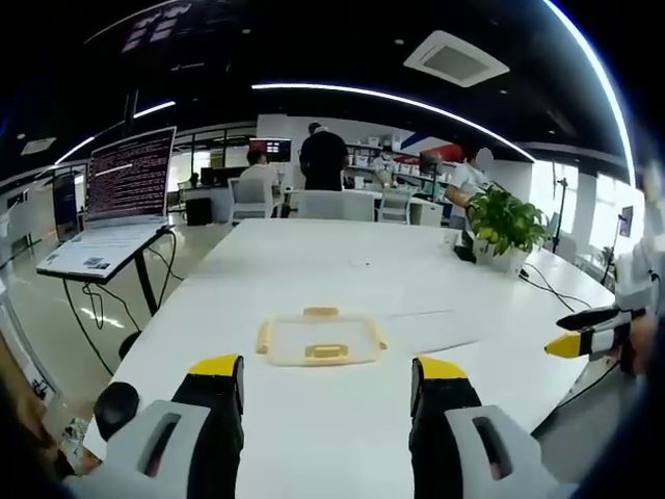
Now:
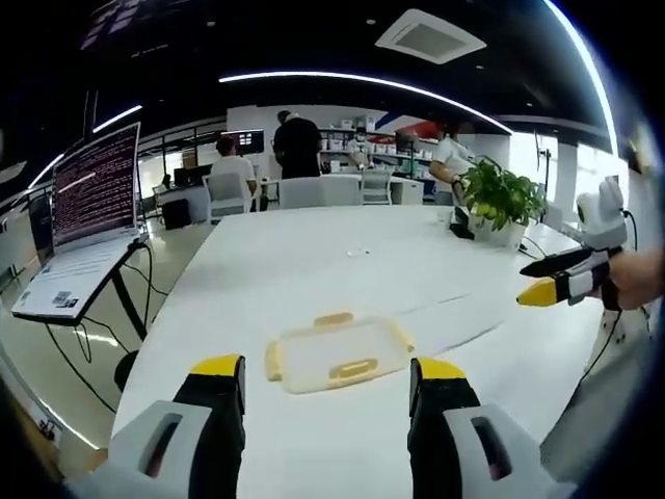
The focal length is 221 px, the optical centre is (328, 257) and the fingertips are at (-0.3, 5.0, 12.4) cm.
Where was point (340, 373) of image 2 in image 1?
[314, 353]
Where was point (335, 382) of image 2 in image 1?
[309, 360]
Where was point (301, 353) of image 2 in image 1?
[288, 336]
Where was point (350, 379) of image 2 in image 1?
[324, 361]
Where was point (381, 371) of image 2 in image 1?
[354, 359]
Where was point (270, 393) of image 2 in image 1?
[256, 362]
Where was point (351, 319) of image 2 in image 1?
[336, 314]
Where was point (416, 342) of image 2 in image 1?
[390, 341]
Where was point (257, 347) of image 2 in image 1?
[253, 329]
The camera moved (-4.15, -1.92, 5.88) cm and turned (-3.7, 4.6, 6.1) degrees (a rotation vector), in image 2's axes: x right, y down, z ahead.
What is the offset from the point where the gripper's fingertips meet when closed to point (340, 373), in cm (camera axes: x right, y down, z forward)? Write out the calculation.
Same point in image 1: (314, 353)
Lens distortion: too large to triangulate
Estimated depth ~ 23.1 cm
Right of the camera ~ 1.4 cm
Down from the camera ~ 13.4 cm
From the fingertips = (right, down, depth) - fingertips = (1.4, 13.4, 23.1) - (-0.3, 5.0, 12.4) = (1.7, 8.4, 10.7) cm
Between the fingers? no
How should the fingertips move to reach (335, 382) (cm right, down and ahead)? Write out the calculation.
Same point in image 1: (309, 360)
Lens distortion: too large to triangulate
Estimated depth ~ 23.3 cm
Right of the camera ~ 0.8 cm
Down from the camera ~ 14.8 cm
From the fingertips = (right, down, depth) - fingertips = (0.8, 14.8, 23.3) - (-0.3, 5.0, 12.4) = (1.1, 9.8, 10.9) cm
Between the fingers? no
